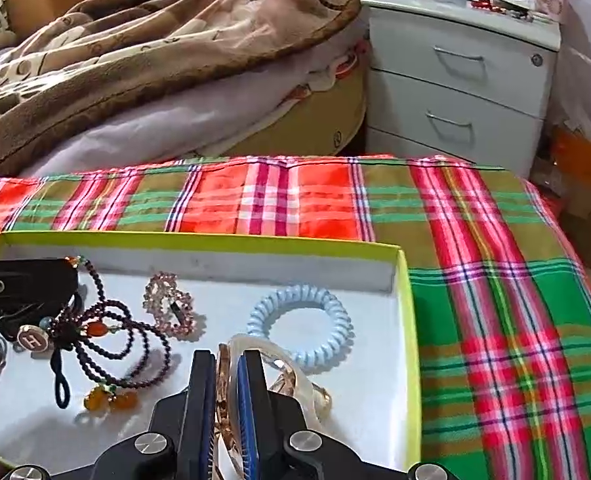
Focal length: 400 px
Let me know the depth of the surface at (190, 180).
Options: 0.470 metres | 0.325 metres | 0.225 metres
0.325 metres
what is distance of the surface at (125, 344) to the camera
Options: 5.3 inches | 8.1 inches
8.1 inches
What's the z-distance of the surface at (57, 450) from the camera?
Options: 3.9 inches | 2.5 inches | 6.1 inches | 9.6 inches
6.1 inches
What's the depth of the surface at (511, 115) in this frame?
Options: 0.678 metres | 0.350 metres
0.678 metres
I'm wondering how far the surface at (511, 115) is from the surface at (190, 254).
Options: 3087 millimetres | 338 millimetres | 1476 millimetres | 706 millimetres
706 millimetres
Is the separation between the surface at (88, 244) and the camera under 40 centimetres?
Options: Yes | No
Yes
